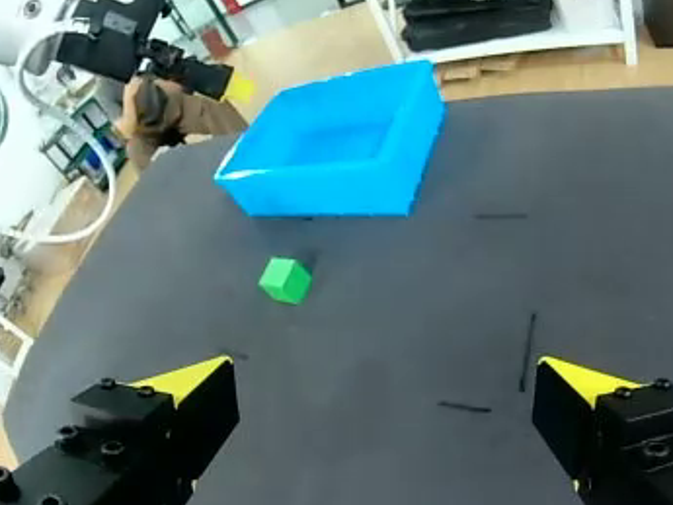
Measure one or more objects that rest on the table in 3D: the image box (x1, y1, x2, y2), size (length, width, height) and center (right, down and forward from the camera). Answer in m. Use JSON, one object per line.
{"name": "green cube", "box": [259, 257, 312, 304], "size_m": [0.035, 0.033, 0.027], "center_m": [-0.045, 0.030, 0.380]}

